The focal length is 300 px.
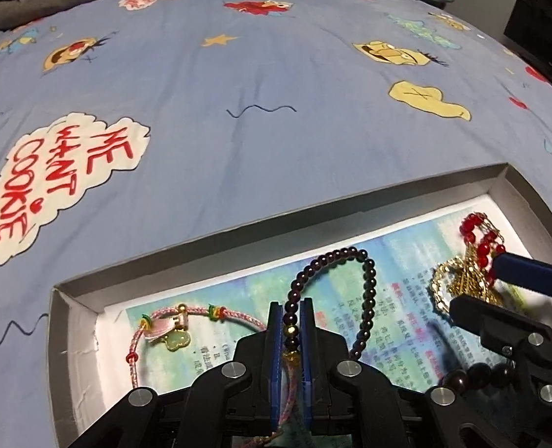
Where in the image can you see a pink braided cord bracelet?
(175,322)

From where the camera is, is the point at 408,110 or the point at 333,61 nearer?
the point at 408,110

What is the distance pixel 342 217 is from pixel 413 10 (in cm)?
84.2

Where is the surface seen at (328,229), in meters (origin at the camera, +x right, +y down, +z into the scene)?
(0.027, 0.003, 0.153)

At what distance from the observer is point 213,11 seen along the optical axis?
0.436 metres

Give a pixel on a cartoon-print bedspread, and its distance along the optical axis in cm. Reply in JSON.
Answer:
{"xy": [243, 75], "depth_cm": 27.9}

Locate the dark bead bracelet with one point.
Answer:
(366, 285)

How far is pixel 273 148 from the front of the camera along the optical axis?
211 mm

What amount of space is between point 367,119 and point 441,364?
20.1 cm

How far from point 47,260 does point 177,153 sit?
116 millimetres

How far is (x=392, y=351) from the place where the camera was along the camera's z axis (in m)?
0.130

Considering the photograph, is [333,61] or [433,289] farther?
[333,61]

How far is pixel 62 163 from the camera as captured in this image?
19.1cm

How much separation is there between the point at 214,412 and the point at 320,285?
3.87 inches

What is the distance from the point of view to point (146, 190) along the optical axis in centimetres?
18.3

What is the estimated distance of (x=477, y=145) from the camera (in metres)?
0.237

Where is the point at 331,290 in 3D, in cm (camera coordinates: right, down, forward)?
(2.8, 3.4, 14.9)

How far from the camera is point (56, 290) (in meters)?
0.110

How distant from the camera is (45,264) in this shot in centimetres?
14.4

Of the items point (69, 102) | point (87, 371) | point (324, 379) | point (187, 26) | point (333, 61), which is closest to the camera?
point (324, 379)

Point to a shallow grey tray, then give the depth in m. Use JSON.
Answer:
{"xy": [62, 354], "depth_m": 0.099}
